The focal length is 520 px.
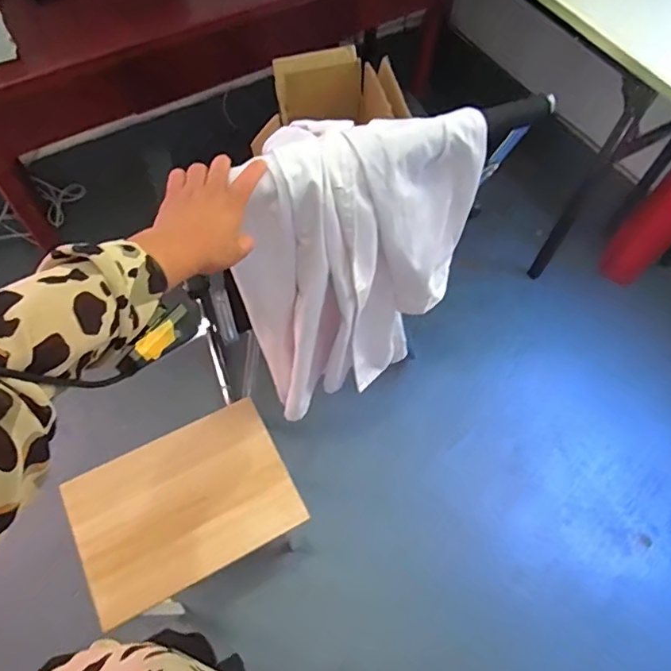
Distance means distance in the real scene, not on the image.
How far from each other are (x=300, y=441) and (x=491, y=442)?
0.495 metres

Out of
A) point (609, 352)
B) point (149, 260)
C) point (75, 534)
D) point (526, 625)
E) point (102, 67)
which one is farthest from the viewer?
point (609, 352)

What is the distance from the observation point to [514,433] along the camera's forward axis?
1371 millimetres

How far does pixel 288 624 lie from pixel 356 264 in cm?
89.4

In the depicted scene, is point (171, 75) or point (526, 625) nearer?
point (171, 75)

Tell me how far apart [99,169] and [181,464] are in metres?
1.205

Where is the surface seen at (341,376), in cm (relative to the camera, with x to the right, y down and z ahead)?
(1.1, 7.4, 93.9)

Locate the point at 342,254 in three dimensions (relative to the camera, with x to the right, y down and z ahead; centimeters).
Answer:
(0.9, -9.9, 64.0)

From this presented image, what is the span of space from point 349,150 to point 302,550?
95.4cm

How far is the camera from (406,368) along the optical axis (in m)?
1.417

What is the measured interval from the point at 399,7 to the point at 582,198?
66.9cm

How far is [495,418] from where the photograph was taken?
1.390 m

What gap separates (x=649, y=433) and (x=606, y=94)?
0.859 metres

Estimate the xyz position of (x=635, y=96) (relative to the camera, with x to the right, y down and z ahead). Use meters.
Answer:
(0.634, -0.505, 1.105)

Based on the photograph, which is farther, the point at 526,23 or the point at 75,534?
the point at 526,23

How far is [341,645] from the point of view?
3.741ft

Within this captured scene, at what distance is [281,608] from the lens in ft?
3.843

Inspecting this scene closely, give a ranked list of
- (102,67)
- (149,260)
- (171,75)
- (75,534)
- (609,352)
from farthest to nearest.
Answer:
1. (609,352)
2. (171,75)
3. (102,67)
4. (75,534)
5. (149,260)

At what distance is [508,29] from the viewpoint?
125.9cm

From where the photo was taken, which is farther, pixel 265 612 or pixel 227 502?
pixel 265 612

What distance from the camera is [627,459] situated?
1326 millimetres

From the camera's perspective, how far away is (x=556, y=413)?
140.1 centimetres

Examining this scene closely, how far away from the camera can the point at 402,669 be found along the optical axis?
1.096 metres
